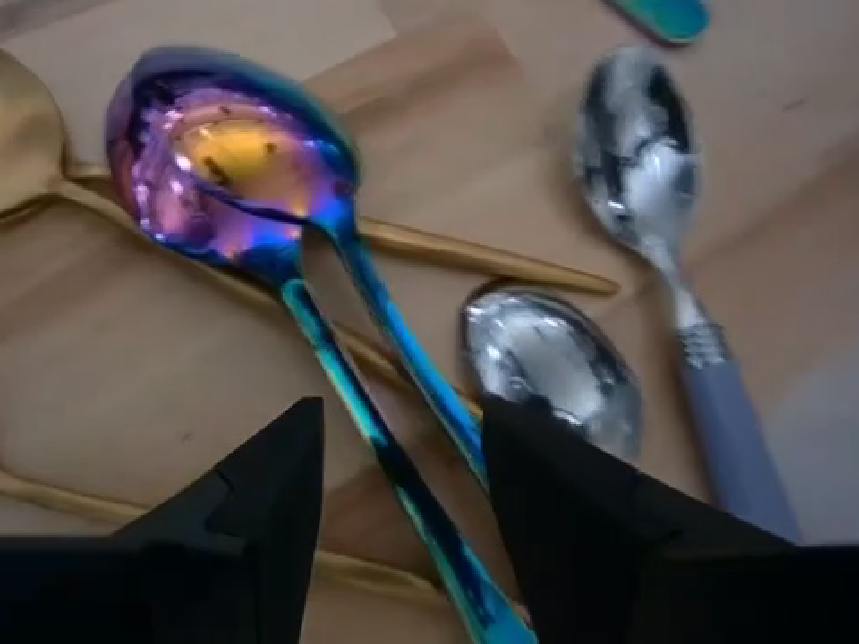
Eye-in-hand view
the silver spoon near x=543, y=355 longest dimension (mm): 51
